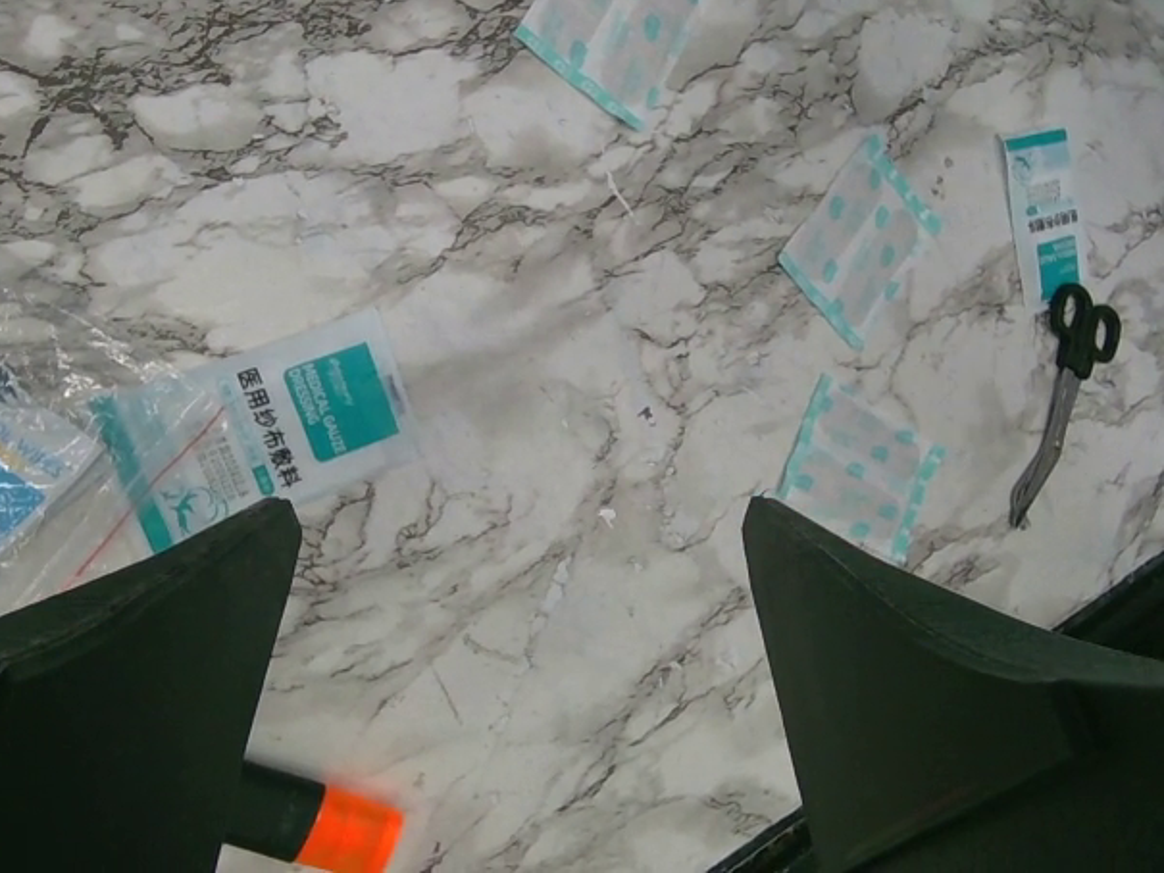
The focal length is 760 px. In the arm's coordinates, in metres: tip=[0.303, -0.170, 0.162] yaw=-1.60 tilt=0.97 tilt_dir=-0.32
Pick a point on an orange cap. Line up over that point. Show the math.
Orange cap: pixel (353, 835)
Going straight down, the gripper lands at: (385, 482)
Error right in the image ≈ -0.013 m
Error up in the image ≈ -0.125 m
Image right, in the arm's axes = (cos(yaw), sin(yaw)) = (cos(-1.60), sin(-1.60)) = (-0.029, -1.000)
Image up, in the arm's axes = (-sin(yaw), cos(yaw)) = (1.000, -0.029)
Move = error right × image right + error up × image up = -0.013 × (-0.029, -1.000) + (-0.125) × (1.000, -0.029) = (-0.125, 0.017) m
New position = tip + move = (0.303, -0.170) + (-0.125, 0.017) = (0.178, -0.153) m
Distance to move = √((-0.125)² + 0.017²) = 0.126 m
Lined up to begin with (within 0.02 m)? 0.126 ≥ 0.02, so no
